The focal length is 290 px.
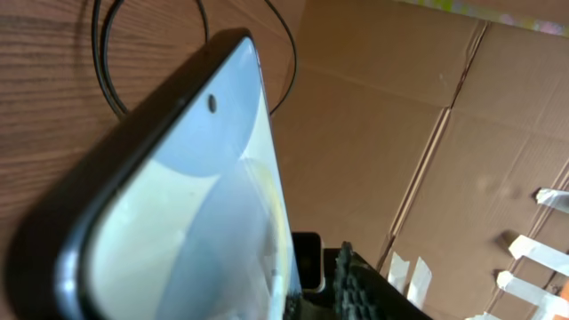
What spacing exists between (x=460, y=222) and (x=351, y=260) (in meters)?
0.83

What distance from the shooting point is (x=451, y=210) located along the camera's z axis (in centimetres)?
77.0

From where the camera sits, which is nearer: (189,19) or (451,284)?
(189,19)

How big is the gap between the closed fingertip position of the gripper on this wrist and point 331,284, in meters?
0.13

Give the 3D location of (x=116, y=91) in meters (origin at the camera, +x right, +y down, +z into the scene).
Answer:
(-0.179, -0.074, 0.306)

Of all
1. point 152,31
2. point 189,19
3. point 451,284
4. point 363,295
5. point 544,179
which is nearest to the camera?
point 363,295

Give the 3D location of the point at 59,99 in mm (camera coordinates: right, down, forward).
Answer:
(-200, -54, 252)

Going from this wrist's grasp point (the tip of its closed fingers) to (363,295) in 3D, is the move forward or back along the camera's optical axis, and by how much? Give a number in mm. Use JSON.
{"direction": "back", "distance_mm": 24}

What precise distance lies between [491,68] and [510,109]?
11.1 centimetres

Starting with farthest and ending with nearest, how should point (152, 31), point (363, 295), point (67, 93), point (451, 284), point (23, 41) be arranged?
point (451, 284), point (152, 31), point (67, 93), point (23, 41), point (363, 295)

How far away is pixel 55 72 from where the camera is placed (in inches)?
9.52

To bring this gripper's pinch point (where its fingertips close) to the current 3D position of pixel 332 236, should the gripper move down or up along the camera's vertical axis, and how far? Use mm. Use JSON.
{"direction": "down", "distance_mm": 196}

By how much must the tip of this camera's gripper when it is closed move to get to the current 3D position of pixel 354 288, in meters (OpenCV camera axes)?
(0.020, 0.001, -0.017)

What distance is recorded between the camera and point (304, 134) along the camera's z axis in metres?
0.84

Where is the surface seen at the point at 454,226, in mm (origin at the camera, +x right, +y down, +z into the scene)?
(458, 177, 776)

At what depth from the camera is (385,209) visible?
0.82m

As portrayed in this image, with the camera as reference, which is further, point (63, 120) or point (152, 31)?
point (152, 31)

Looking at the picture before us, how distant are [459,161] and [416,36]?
33.5cm

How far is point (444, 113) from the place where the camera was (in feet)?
2.40

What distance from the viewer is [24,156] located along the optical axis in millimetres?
241

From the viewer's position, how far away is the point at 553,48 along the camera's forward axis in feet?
2.11

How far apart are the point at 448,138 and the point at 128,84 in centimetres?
72.9

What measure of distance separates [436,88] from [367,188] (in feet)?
1.03

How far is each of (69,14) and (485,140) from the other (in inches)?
32.87

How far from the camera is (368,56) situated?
75.6cm

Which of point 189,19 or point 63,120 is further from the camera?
point 189,19

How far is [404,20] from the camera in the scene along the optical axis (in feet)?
2.35
